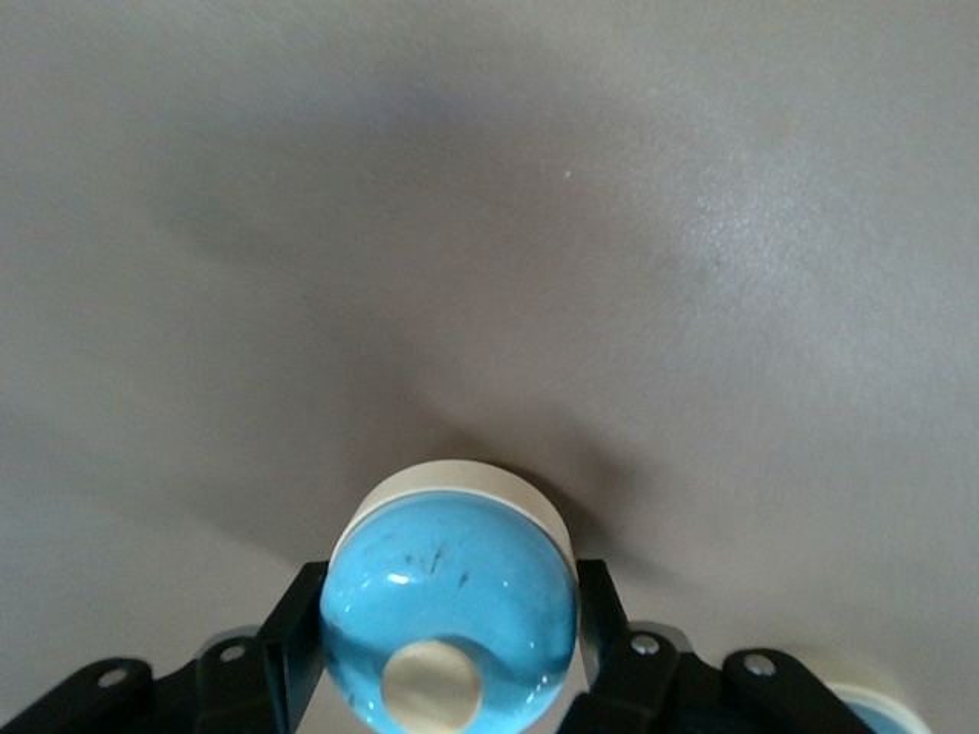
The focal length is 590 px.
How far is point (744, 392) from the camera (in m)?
0.15
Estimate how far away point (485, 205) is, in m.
0.14
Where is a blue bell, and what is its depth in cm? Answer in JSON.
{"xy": [450, 612], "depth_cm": 11.4}
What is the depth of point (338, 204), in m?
0.14
